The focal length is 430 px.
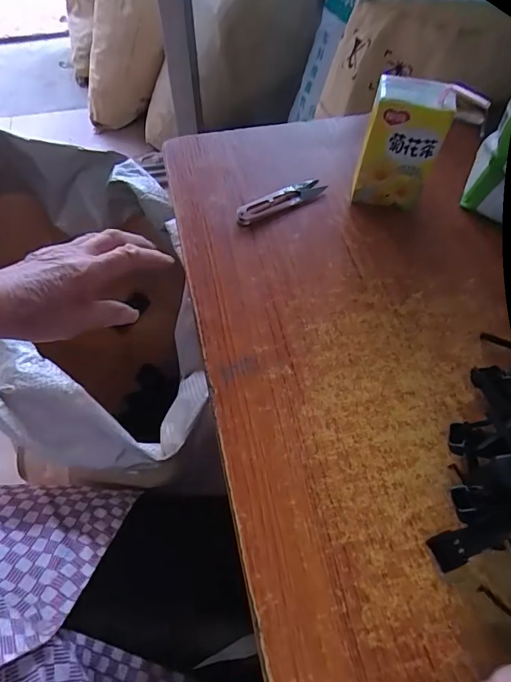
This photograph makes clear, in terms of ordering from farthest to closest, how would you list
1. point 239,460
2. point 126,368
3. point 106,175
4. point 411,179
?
1. point 126,368
2. point 106,175
3. point 411,179
4. point 239,460

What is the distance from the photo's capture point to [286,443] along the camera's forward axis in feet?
1.052

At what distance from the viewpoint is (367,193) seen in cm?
43.1

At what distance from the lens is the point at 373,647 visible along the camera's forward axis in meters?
0.259

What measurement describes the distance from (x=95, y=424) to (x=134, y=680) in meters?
0.208

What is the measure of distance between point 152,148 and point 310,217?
3.547 feet

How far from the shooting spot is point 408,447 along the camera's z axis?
320mm

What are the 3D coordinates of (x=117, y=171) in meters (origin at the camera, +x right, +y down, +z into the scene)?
(-0.166, -0.204, 0.517)

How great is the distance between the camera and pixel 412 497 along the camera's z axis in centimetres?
30.2

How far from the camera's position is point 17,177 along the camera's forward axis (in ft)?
1.686

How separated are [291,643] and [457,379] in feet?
0.735

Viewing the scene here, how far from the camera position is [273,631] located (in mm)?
262

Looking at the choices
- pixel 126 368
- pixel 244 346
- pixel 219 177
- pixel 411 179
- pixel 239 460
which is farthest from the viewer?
pixel 126 368

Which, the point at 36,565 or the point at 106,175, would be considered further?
the point at 106,175

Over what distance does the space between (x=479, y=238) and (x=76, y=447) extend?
43.2cm

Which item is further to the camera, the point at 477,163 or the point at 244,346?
the point at 477,163

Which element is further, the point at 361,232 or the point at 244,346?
the point at 361,232

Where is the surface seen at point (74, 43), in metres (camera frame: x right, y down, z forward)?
(-0.651, -1.071, 1.552)

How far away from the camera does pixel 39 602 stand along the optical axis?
309 mm

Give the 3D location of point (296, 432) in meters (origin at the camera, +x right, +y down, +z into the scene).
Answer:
(0.031, 0.069, 0.324)

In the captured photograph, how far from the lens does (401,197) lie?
1.402 ft

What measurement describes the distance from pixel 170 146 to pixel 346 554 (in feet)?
1.467

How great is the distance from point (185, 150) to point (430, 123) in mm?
260
